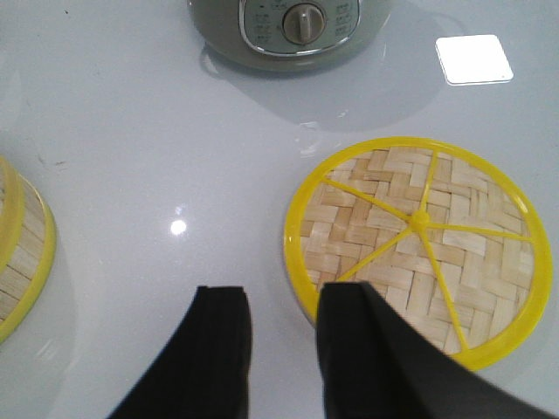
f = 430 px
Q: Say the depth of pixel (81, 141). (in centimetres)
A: 47
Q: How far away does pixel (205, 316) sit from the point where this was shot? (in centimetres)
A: 9
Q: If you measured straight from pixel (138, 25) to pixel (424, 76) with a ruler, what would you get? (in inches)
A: 15
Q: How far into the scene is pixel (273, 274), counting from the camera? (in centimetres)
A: 38
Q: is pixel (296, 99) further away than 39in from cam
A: no
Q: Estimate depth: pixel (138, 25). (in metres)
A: 0.58
